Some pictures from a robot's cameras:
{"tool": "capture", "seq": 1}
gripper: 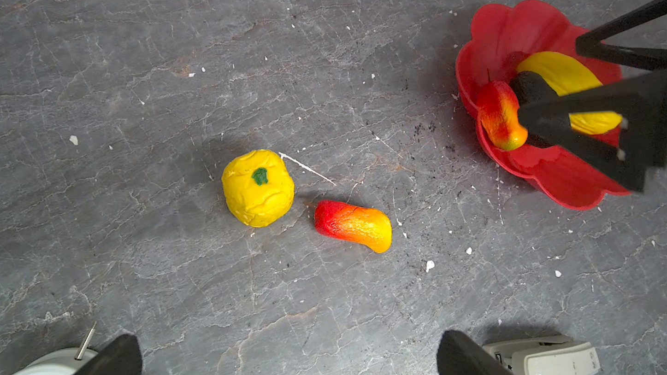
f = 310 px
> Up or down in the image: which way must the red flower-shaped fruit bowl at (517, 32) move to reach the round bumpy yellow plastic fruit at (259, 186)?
down
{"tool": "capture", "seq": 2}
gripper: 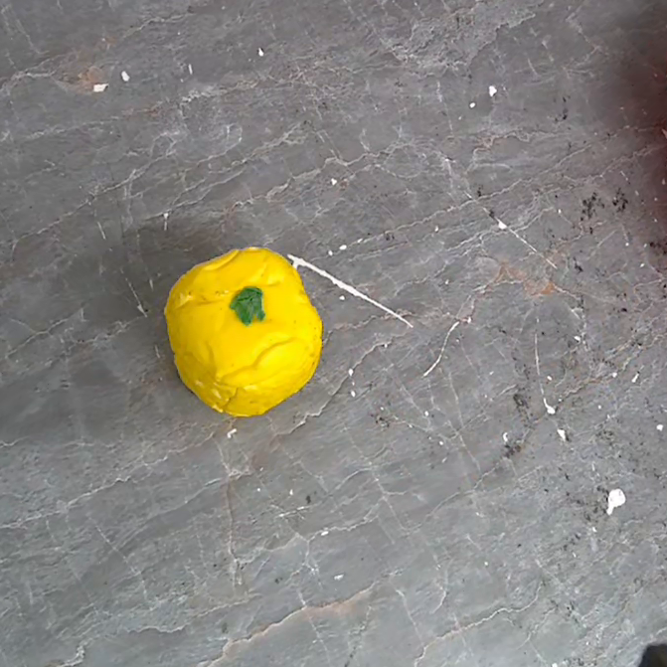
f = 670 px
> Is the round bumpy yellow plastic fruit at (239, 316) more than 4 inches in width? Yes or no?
no
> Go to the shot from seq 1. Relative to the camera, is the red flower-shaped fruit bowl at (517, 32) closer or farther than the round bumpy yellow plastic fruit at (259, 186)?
farther
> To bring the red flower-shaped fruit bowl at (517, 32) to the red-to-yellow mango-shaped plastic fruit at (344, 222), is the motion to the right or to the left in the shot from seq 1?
left
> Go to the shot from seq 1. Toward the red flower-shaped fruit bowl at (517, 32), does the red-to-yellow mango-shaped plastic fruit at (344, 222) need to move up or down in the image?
up
